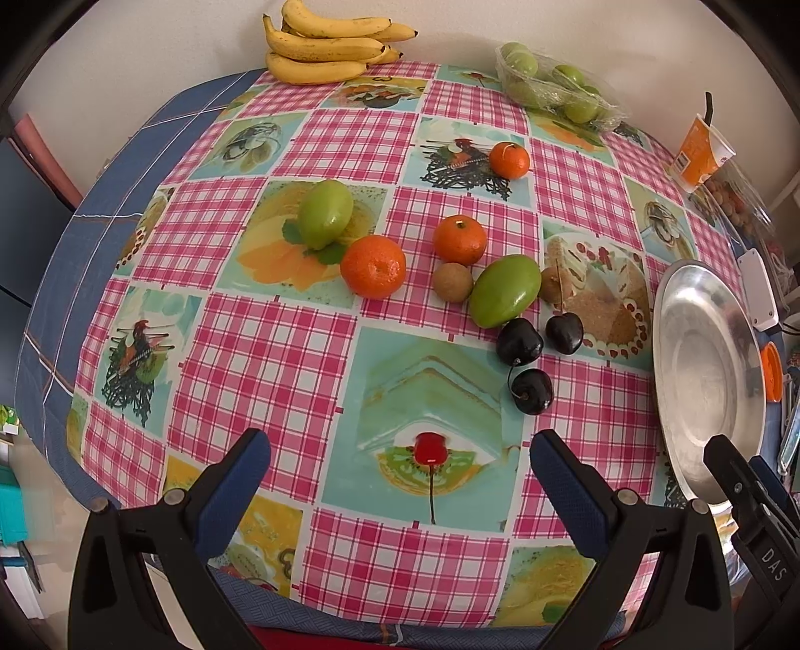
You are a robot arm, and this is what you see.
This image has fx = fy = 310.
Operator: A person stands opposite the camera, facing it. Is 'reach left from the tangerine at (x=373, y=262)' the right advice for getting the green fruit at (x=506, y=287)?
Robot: yes
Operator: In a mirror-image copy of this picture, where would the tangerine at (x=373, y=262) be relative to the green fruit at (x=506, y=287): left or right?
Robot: right
